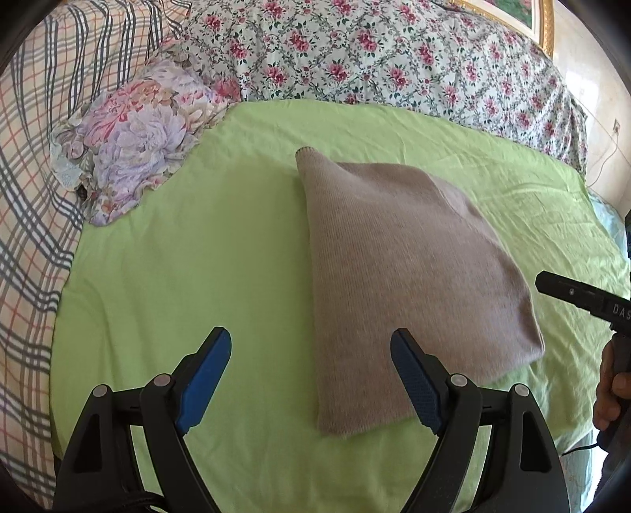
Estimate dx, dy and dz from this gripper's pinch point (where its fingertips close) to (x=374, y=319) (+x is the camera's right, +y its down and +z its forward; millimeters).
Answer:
(43, 3, 29)

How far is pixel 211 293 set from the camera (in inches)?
8.96

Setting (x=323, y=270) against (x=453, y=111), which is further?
(x=453, y=111)

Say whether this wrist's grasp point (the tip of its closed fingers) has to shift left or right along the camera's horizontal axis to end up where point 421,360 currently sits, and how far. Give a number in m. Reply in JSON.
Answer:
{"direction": "right", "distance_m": 0.044}

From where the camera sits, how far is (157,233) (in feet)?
0.898

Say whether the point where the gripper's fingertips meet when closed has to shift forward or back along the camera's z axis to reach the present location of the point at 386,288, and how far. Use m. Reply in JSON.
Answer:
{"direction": "forward", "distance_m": 0.038}

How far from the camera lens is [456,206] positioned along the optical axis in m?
0.258

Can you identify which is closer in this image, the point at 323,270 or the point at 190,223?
the point at 323,270

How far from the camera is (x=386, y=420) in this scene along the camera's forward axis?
13.6 cm

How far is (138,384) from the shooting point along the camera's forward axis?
0.517 ft

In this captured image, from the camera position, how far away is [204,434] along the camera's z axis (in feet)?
0.466

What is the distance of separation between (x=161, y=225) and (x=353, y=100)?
50.5 cm

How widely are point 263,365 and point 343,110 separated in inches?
20.65

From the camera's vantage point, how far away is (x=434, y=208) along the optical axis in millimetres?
245

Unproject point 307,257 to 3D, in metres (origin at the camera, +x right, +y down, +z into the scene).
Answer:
(-0.005, -0.007, 0.260)

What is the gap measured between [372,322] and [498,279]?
14.6 centimetres

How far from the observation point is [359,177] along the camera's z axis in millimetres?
293

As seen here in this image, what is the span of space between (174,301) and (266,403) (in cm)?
13.7

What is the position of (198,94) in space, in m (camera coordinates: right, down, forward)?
(-0.262, -0.394, 0.416)

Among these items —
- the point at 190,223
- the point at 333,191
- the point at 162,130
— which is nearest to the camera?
the point at 333,191

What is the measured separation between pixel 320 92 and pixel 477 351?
1.888 feet

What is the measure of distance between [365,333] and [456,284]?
9.1cm

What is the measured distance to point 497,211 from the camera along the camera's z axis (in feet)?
1.141

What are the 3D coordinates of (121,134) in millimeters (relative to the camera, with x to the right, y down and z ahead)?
(-338, -231, 285)

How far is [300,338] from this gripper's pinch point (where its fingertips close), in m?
0.078

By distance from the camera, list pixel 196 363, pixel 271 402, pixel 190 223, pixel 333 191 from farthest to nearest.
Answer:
1. pixel 190 223
2. pixel 333 191
3. pixel 271 402
4. pixel 196 363

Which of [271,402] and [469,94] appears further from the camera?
[469,94]
